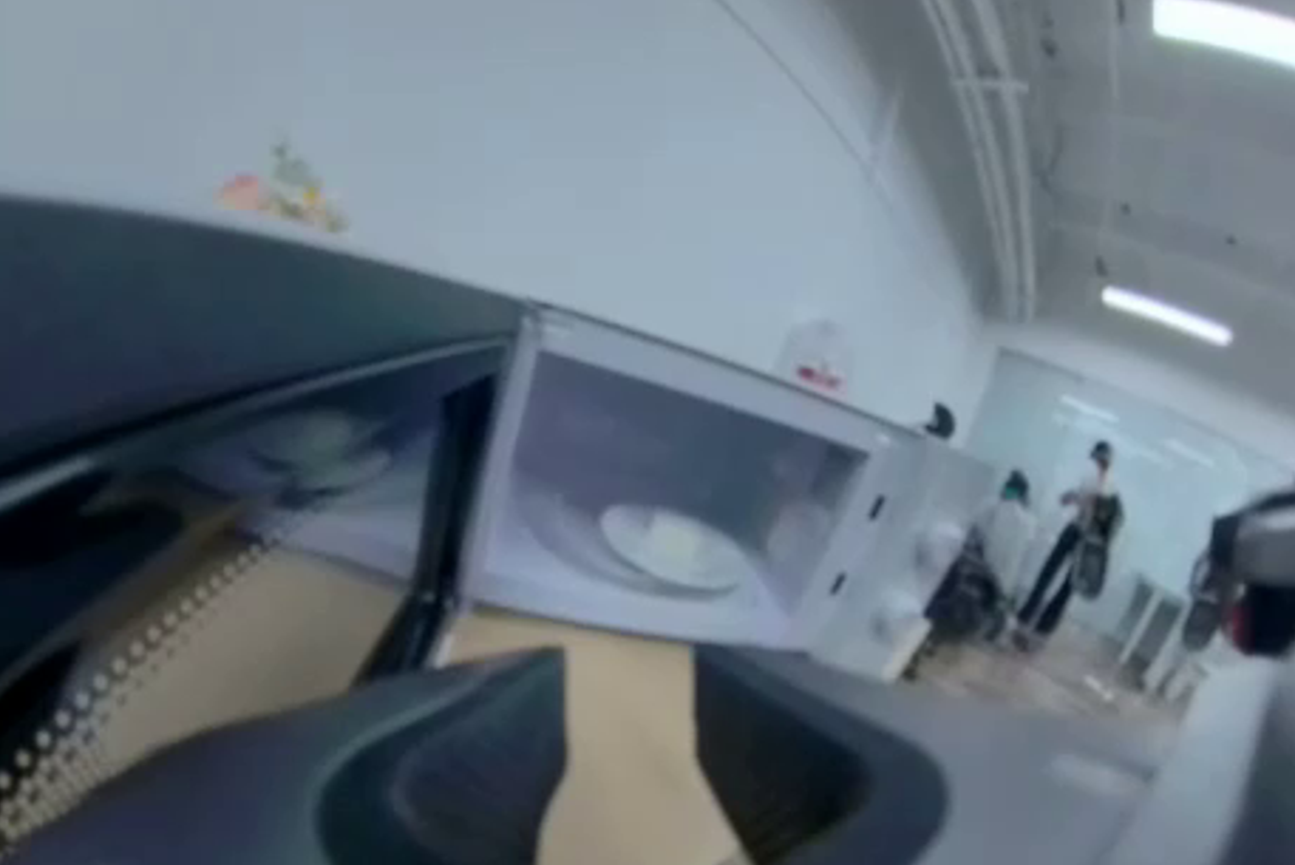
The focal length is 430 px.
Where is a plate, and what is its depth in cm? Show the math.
Location: (675, 545)
Edges: (599, 519), (749, 579)
Apparent size = sqrt((749 - 599)**2 + (579 - 519)**2) = 162 px
True size ~ 15.8 cm
Depth = focal length * true size / apparent size = 430 * 15.8 / 162 = 41.9 cm
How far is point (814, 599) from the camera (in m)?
0.357
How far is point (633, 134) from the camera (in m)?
1.006
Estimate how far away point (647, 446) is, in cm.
56.0
